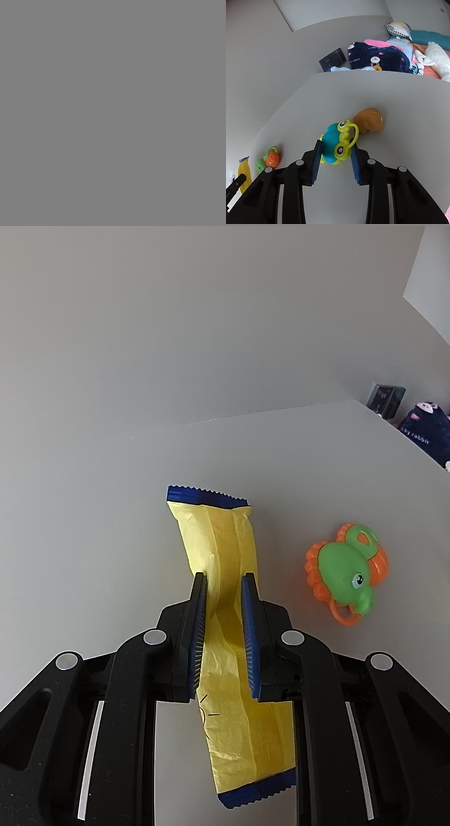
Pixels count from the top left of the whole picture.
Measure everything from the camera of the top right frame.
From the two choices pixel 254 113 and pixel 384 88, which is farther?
pixel 254 113

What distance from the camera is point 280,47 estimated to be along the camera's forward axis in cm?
29.2

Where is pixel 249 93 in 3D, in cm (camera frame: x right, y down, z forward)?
(-29.0, -6.4, 25.2)

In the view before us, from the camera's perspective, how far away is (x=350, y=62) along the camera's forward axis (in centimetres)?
50.6

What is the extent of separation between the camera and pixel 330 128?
0.428 ft

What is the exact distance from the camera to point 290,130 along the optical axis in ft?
0.76

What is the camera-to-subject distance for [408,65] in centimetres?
36.1

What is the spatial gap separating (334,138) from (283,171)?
6.5 centimetres

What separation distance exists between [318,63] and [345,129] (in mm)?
409

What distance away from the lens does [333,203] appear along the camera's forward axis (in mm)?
98

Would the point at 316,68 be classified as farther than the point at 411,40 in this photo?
No

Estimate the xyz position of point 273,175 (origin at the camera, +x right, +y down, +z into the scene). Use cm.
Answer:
(-4.8, 4.7, 5.7)

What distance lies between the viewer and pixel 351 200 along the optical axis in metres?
0.09

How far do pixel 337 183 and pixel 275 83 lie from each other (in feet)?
1.18

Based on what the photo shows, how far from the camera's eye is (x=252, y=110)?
0.887 ft

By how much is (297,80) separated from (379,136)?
0.36m

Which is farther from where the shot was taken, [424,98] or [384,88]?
[384,88]
